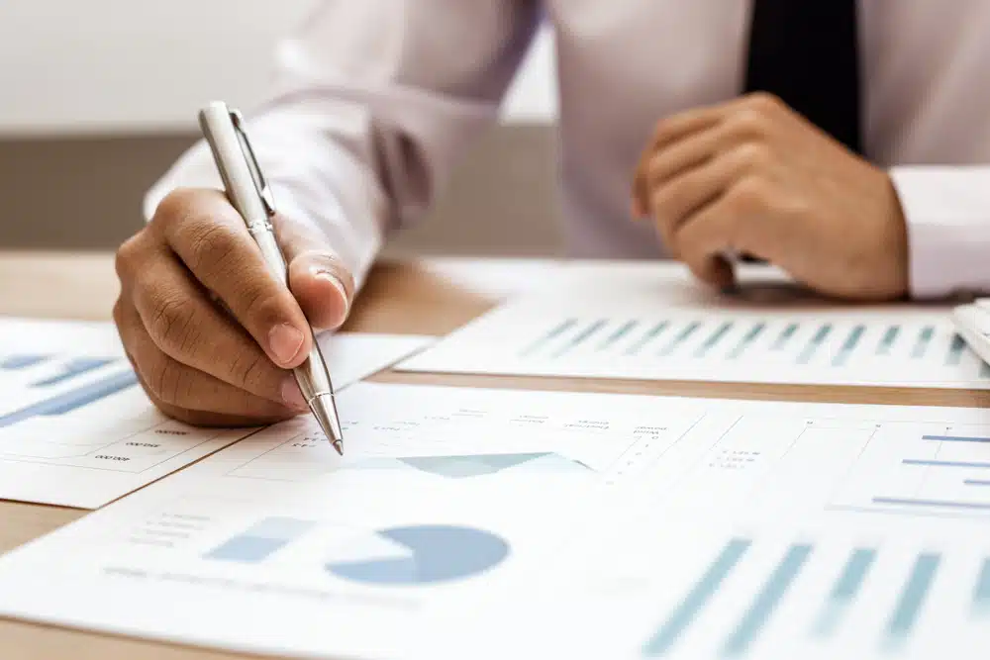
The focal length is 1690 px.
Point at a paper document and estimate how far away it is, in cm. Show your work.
Pixel: (707, 339)
Edges: (402, 363), (988, 367)
Size in the image = √((988 - 402)² + (367 - 363)²) = 586 px
Physical size ≈ 22.7 cm
Depth = focal length × physical size / size in the image = 1690 × 22.7 / 586 = 65.5 cm
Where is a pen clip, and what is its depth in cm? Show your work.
Pixel: (252, 163)
Edges: (233, 110), (272, 215)
Size in the image = √((272 - 233)² + (215 - 110)²) = 112 px
Physical size ≈ 4.1 cm
Depth = focal length × physical size / size in the image = 1690 × 4.1 / 112 = 61.9 cm
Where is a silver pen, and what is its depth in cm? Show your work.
Pixel: (264, 235)
Edges: (217, 101), (342, 451)
Size in the image = √((342 - 217)² + (451 - 101)²) = 372 px
Physical size ≈ 13.3 cm
Depth = focal length × physical size / size in the image = 1690 × 13.3 / 372 = 60.4 cm
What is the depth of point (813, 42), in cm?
79.8
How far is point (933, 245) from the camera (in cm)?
71.2
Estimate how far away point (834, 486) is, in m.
0.481
